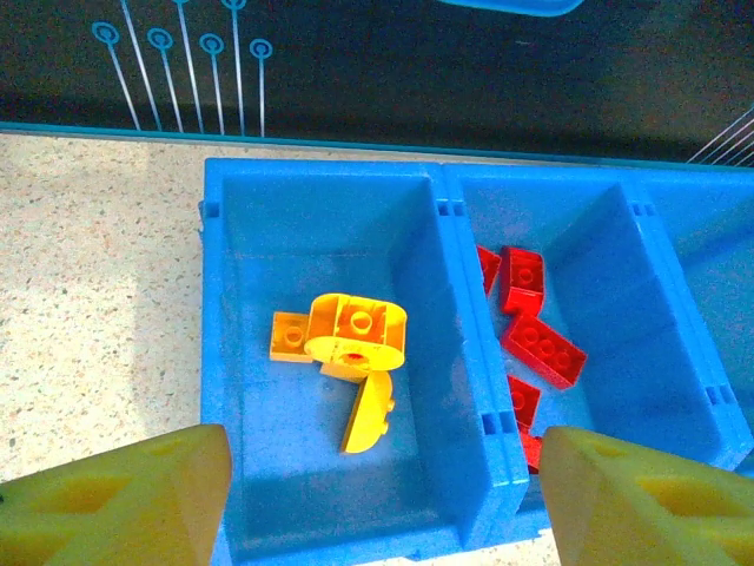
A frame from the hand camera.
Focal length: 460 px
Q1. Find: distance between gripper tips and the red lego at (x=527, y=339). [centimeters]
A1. ~31.2 cm

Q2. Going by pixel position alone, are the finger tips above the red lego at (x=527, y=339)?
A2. no

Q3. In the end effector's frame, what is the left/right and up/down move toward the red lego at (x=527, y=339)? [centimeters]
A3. right 11.8 cm and down 14.1 cm

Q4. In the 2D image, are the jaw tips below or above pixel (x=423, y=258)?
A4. below

